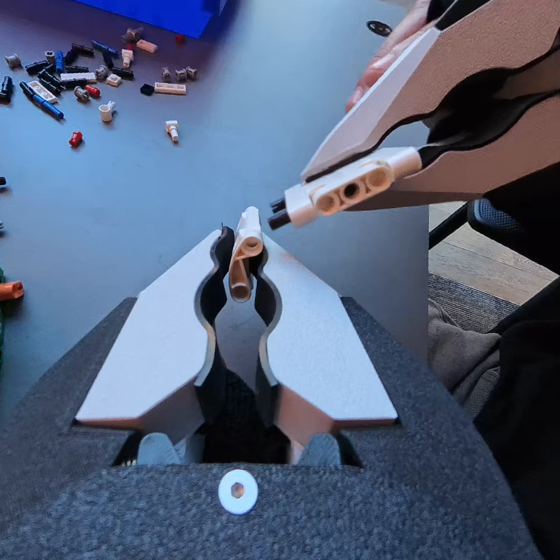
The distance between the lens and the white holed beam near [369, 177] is eleven centimetres.
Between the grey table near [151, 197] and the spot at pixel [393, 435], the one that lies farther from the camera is the grey table near [151, 197].
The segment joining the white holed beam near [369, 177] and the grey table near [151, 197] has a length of fourteen centimetres.
